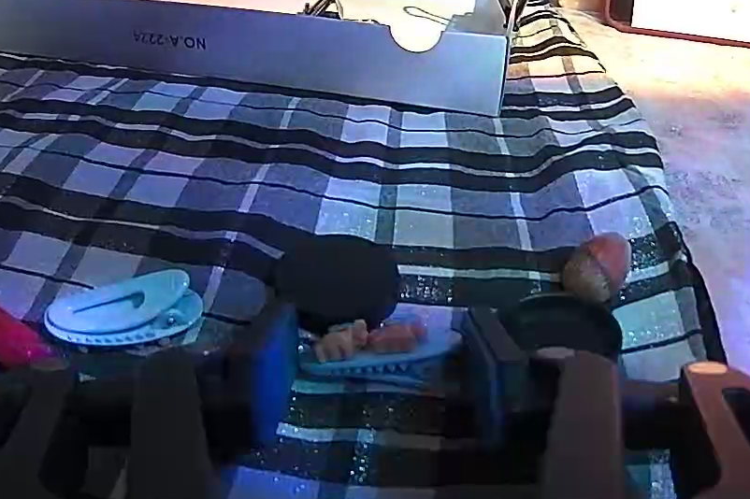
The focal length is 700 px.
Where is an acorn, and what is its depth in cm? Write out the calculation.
Position in the image: (596, 273)
Endpoints: (573, 253), (625, 279)
Size in the image = √((625 − 573)² + (279 − 253)²) = 58 px
Actual size ≈ 1.6 cm
Distance from the camera = focal length × actual size ÷ size in the image = 700 × 1.6 ÷ 58 = 19.3 cm
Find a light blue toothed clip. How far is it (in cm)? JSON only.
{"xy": [153, 306], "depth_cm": 15.9}
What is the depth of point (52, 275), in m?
0.180
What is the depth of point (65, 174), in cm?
22.5
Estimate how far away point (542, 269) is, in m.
0.199
